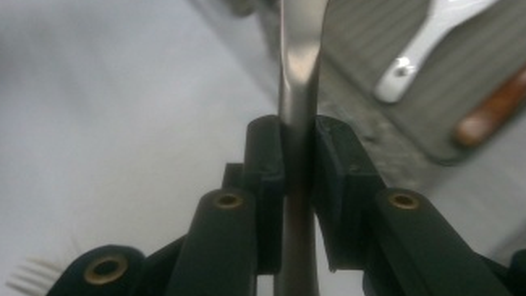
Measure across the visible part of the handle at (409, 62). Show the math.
Real size ≈ 6.2 cm
Endpoints: (382, 99), (438, 24)
Apparent size = sqrt((438 - 382)^2 + (99 - 24)^2) = 94 px
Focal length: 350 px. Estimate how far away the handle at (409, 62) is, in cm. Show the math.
Depth = focal length * real size / apparent size = 350 * 6.2 / 94 = 23.1 cm
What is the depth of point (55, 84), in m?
0.295
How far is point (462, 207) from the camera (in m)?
0.197
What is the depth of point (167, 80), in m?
0.275
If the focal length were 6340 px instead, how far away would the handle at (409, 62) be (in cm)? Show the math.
Depth = focal length * real size / apparent size = 6340 * 6.2 / 94 = 418.2 cm
